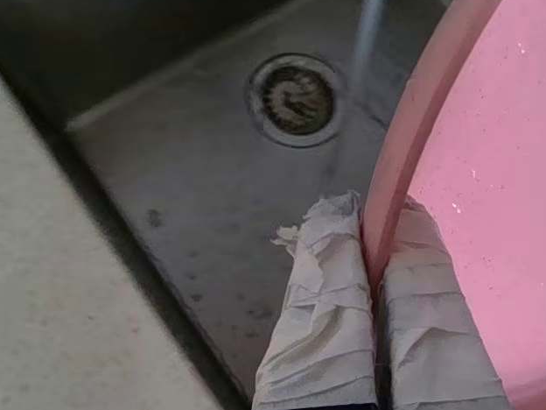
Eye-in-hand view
<question>Jaw opening for the drain strainer seen at 295,86, in inches?</question>
<answer>Around 3.9 in</answer>
<question>how far away is the drain strainer seen at 295,86 from the camera in this shot
Measure in inches.</question>
<answer>Around 25.0 in</answer>
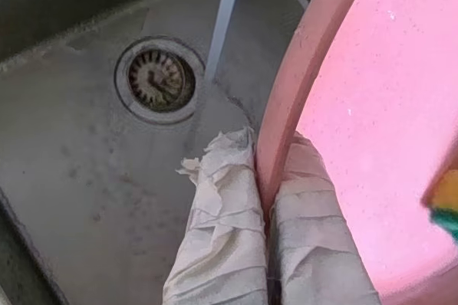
<question>how far away is the drain strainer seen at 160,67 from the camera in this shot
Measure in inches.</question>
<answer>Around 24.0 in</answer>
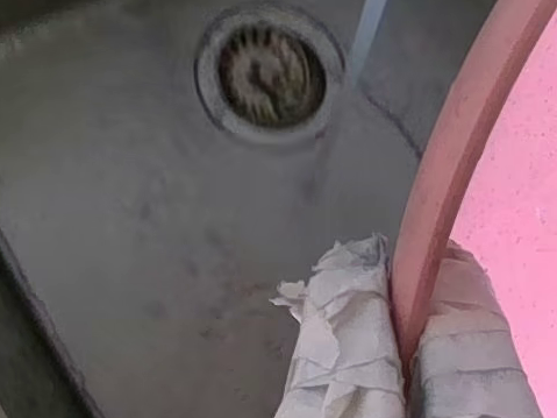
<question>how far away is the drain strainer seen at 271,54 from the camera in this shot
Measure in inches.</question>
<answer>Around 22.3 in</answer>
